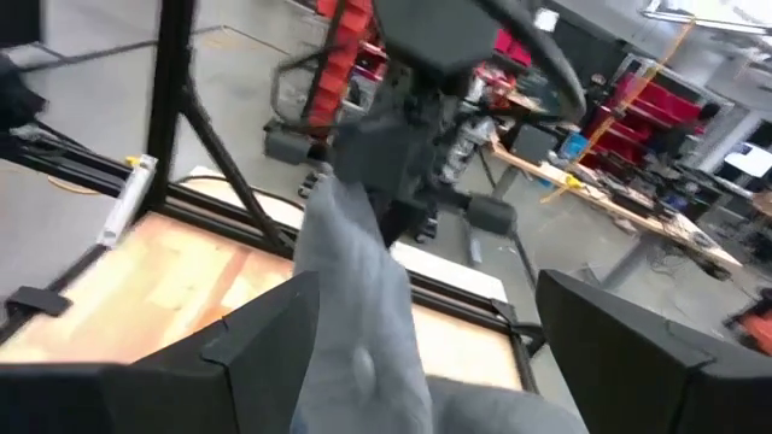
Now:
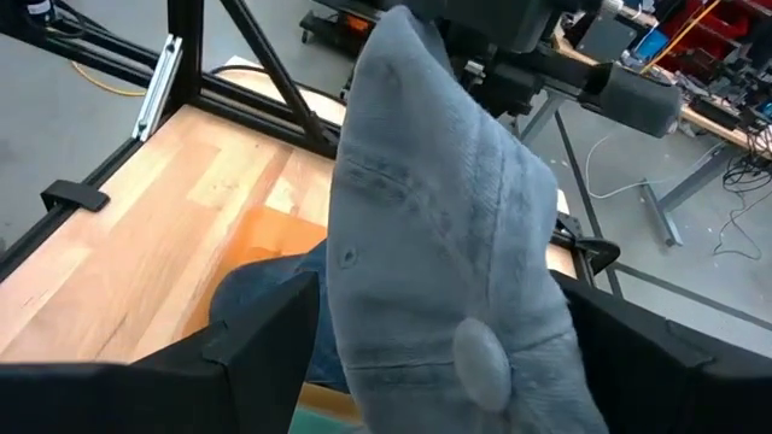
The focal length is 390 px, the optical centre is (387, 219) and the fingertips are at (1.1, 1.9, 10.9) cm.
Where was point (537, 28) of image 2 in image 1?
[410, 186]
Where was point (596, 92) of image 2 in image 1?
[466, 211]
